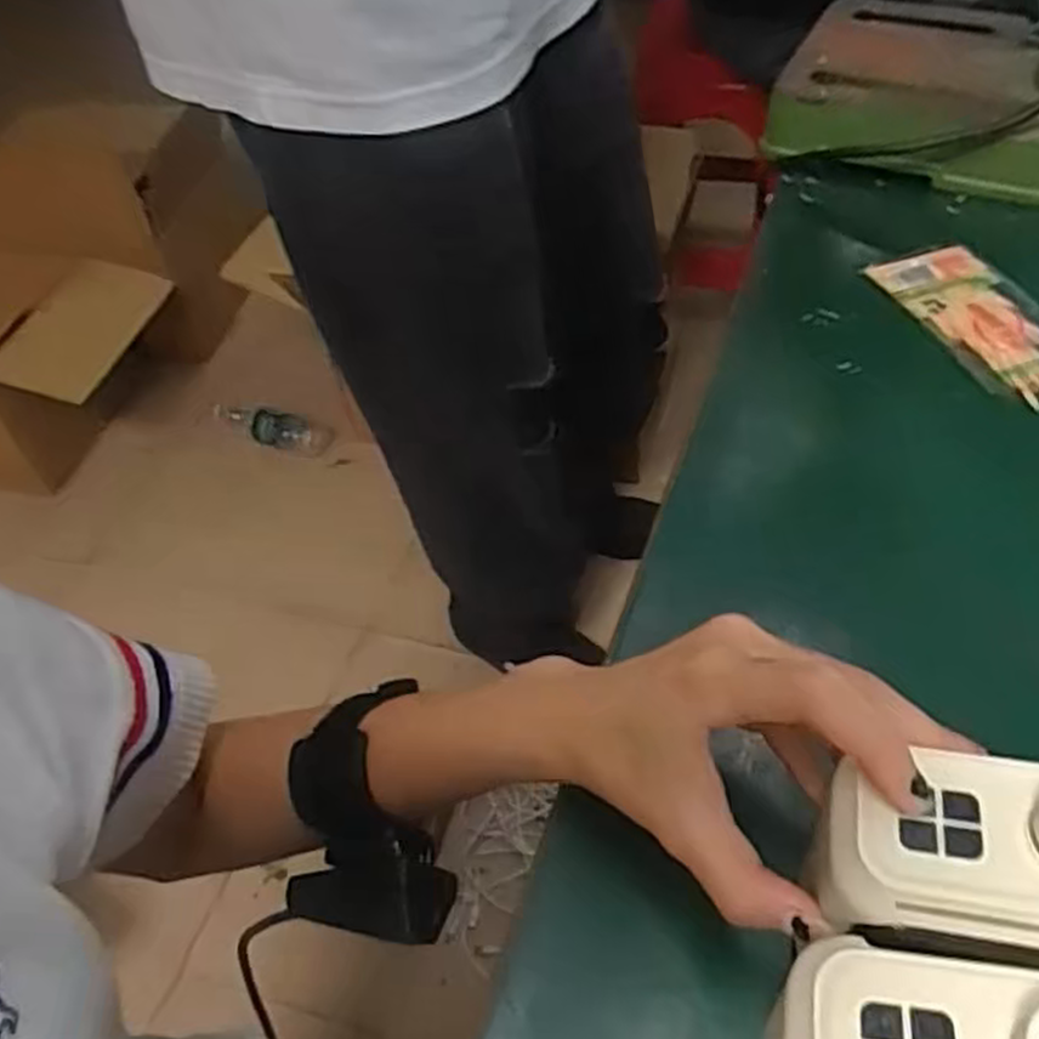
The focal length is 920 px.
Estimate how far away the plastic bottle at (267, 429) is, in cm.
167.0
